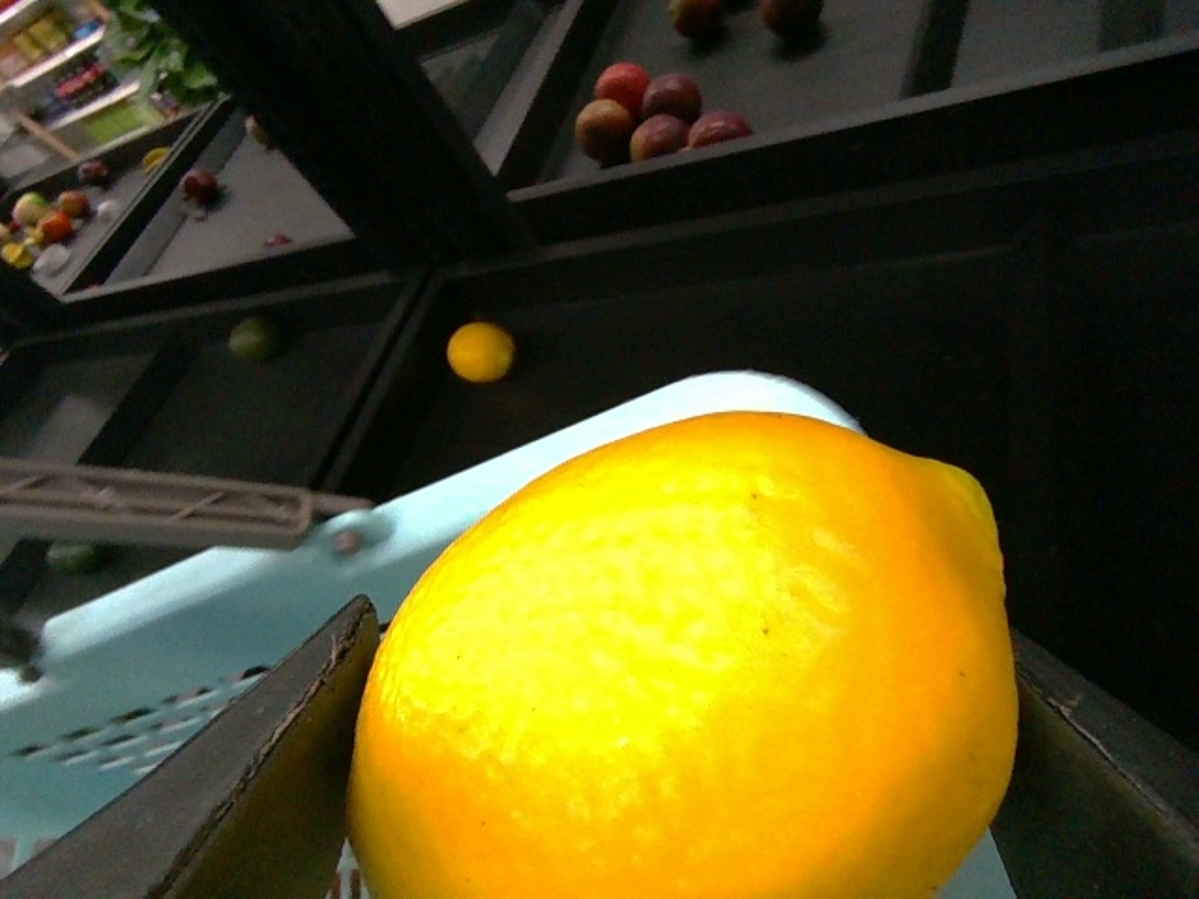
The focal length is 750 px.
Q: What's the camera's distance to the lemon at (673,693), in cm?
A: The depth is 6.4 cm.
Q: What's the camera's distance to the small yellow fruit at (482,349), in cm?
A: The depth is 83.2 cm.
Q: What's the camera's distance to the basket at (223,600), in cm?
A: The depth is 19.6 cm.
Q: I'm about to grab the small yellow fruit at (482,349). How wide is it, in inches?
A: My estimate is 3.0 in.
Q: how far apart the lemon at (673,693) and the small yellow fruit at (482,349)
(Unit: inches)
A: 31.2 in
